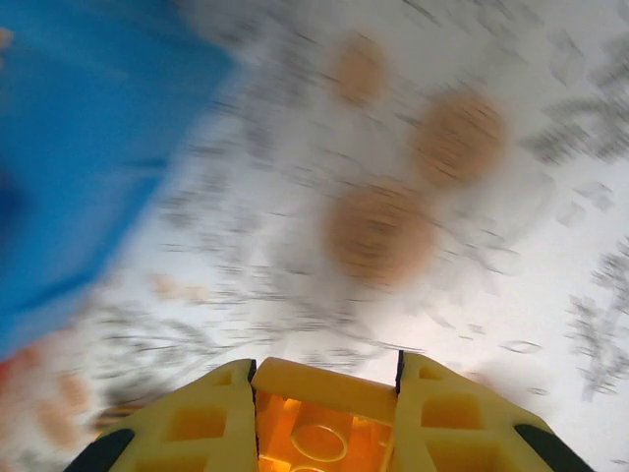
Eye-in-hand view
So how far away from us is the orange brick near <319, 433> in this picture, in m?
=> 0.079 m
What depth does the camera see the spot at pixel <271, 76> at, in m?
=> 0.134 m
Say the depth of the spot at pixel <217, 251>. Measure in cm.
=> 16.4 cm
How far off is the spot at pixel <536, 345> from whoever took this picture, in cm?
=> 12.7 cm
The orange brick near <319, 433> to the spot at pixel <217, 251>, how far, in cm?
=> 10.1 cm
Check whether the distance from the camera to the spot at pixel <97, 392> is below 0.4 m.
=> yes
